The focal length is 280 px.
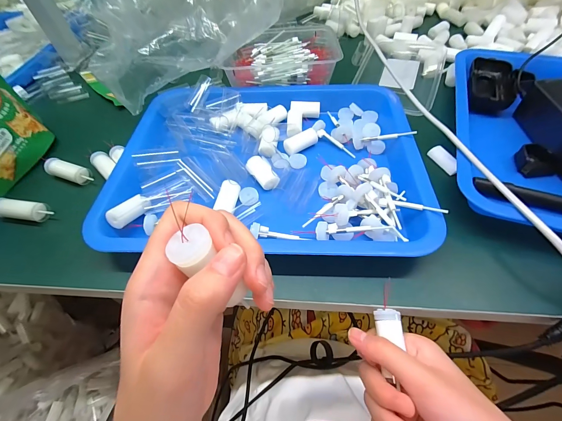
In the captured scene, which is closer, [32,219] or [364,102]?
[32,219]

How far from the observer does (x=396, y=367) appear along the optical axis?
191 millimetres

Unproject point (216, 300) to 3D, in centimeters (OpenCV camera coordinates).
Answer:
(-2.5, 3.5, 10.7)

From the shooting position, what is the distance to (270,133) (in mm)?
351

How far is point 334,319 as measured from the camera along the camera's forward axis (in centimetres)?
43.6

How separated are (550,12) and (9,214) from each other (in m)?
0.85

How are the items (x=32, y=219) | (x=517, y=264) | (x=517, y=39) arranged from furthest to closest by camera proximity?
(x=517, y=39), (x=32, y=219), (x=517, y=264)

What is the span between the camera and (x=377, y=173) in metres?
0.28

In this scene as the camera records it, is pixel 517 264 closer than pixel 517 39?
Yes

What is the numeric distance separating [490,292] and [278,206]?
8.13 inches

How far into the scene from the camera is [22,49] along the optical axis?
53.2 cm

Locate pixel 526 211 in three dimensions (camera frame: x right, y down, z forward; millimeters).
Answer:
(211, 1, 238)

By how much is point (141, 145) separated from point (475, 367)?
0.54m

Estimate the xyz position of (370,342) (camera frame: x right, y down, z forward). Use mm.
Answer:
(66, 98, 205)

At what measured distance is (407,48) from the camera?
18.19 inches

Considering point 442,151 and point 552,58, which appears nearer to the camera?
point 442,151

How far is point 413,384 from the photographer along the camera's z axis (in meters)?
0.18

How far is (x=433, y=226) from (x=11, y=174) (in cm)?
47.0

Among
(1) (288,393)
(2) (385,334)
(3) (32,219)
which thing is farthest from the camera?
(1) (288,393)

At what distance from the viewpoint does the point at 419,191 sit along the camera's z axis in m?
0.26

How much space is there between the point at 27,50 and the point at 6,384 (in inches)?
26.02

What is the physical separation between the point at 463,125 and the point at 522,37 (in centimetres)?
32.1

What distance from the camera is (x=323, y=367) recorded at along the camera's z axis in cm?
35.9
